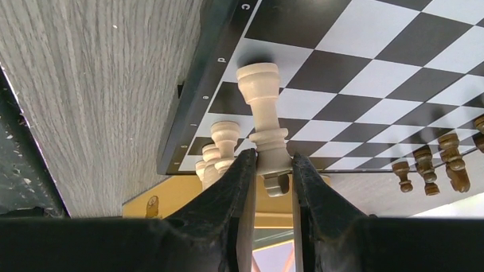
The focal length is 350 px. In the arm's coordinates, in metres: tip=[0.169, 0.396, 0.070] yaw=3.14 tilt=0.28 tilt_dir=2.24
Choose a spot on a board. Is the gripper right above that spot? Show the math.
Board: pixel (420, 21)
Where the gripper would land: (273, 154)
Gap right in the picture ≈ 0.067 m
Gap up in the picture ≈ 0.033 m
Picture right, in the arm's axes = (cos(yaw), sin(yaw)) = (cos(3.14), sin(3.14)) = (-1.000, 0.002)
Picture up, in the arm's axes = (-sin(yaw), cos(yaw)) = (-0.002, -1.000)
Move = gap right × picture right + gap up × picture up = 0.067 × (-1.000, 0.002) + 0.033 × (-0.002, -1.000) = (-0.067, -0.033) m
Goal = tip + move = (0.169, 0.396) + (-0.067, -0.033) = (0.102, 0.363) m
Distance to move = √((-0.067)² + (-0.033)²) = 0.075 m
Lined up (within 0.02 m)? 0.075 ≥ 0.02, so no
